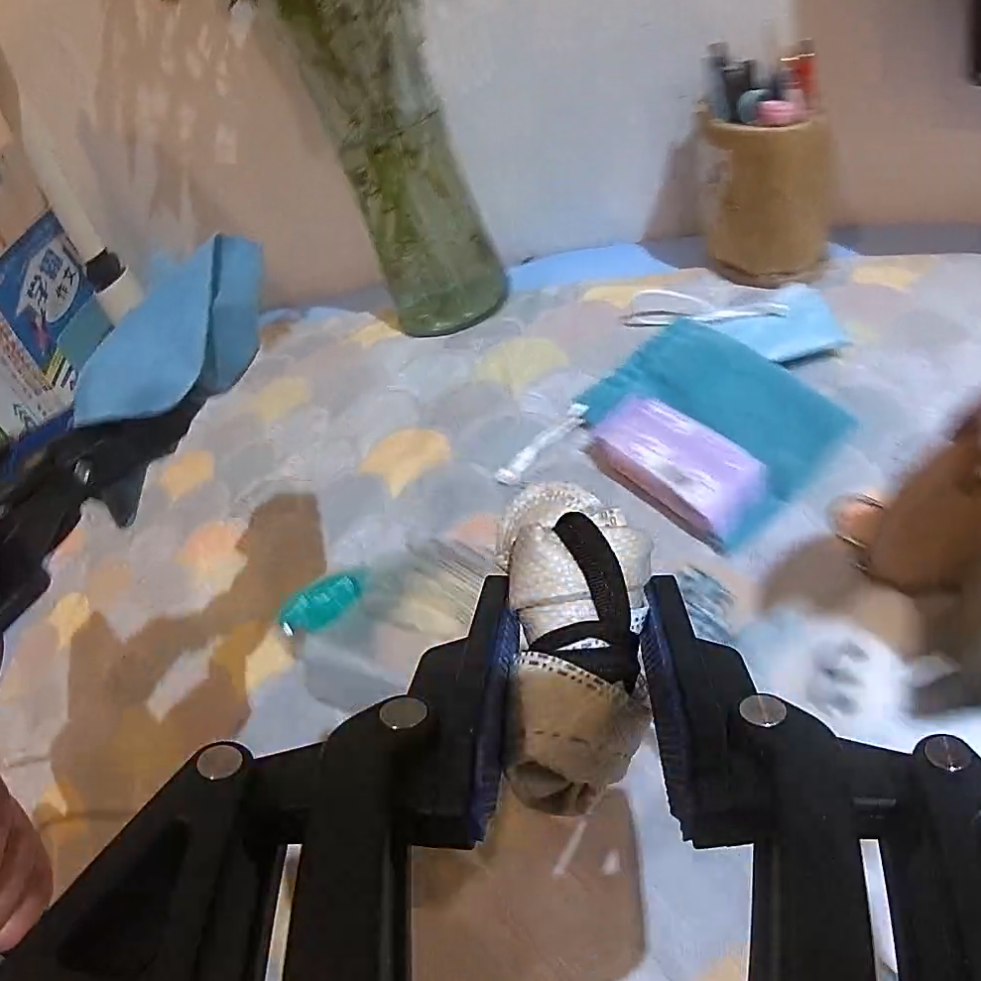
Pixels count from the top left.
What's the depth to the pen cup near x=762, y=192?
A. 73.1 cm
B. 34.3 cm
B.

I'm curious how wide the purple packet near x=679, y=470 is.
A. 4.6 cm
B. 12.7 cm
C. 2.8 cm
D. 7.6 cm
A.

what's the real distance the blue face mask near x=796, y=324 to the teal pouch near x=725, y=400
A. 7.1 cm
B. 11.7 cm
A.

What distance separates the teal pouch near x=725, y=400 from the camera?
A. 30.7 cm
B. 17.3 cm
A.

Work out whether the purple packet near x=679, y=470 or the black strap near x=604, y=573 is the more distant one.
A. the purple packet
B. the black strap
A.

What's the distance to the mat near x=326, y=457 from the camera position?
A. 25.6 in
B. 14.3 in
B.

